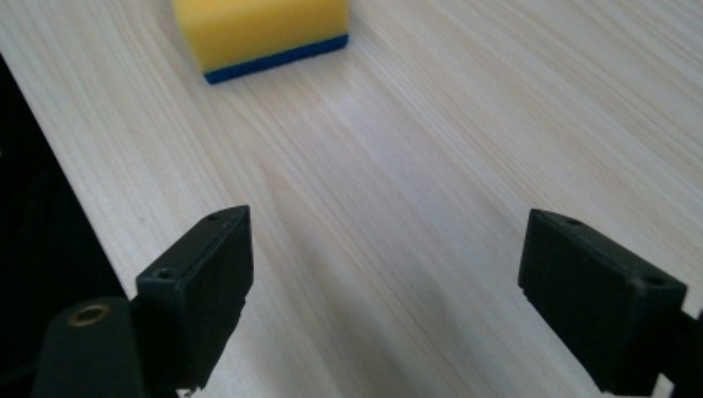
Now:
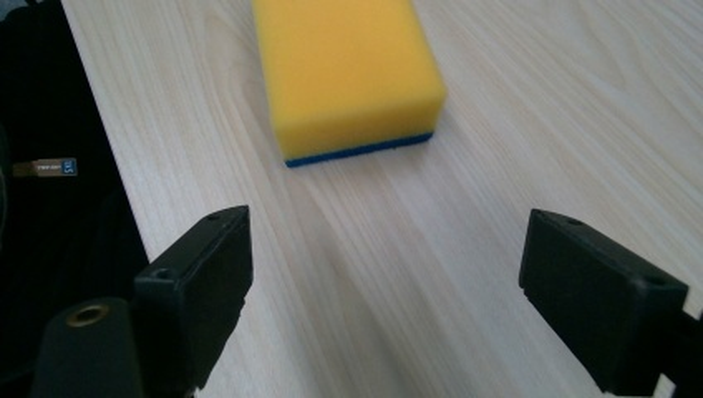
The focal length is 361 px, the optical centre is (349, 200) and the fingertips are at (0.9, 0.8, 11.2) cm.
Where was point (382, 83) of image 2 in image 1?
out of view
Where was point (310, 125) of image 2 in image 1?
[218, 23]
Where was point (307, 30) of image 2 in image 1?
out of view
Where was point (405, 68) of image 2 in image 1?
out of view
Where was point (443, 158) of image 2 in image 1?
[369, 69]
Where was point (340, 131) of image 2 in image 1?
[252, 33]
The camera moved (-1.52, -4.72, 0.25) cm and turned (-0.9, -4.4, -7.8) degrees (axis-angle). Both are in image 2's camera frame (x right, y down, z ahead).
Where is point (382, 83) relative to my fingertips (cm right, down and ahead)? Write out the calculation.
Same point in image 1: out of view, so can't triangulate
Depth ≈ 14.0 cm
Right of the camera = (x - centre x) * depth / focal length = (382 - 349) * 14.0 / 361 = 1.3 cm
Down from the camera = (y - centre y) * depth / focal length = (83 - 200) * 14.0 / 361 = -4.5 cm
From the fingertips = (right, down, depth) - fingertips = (1.3, -4.5, 14.0) - (0.9, 0.8, 11.2) = (0.4, -5.3, 2.8) cm
Between the fingers? no
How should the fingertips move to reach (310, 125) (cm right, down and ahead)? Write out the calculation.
Same point in image 1: (218, 23)
Lens distortion: small
Without the rotation = (218, 23) rotated by (0.9, 4.4, 7.8) degrees = (273, 6)
Disparity in y = 6 - 125 = -119 px
Pixels from centre = 6 - 200 = -194 px
Depth = (focal length * move down - pixels from centre * move ahead) / disparity = (361 * (-4.72) - (-194) * 0.25) / (-119) = (-1703.92 - (-48.5)) / (-119) = -1655.42 / (-119) = 13.9 cm
Right of the camera = (x - centre x) * depth / focal length = (310 - 349) * 13.9 / 361 = -1.5 cm
Down from the camera = (y - centre y) * depth / focal length = (125 - 200) * 13.9 / 361 = -2.9 cm
From the fingertips = (right, down, depth) - fingertips = (-1.5, -2.9, 13.9) - (0.9, 0.8, 11.2) = (-2.4, -3.7, 2.7) cm
Between the fingers? no
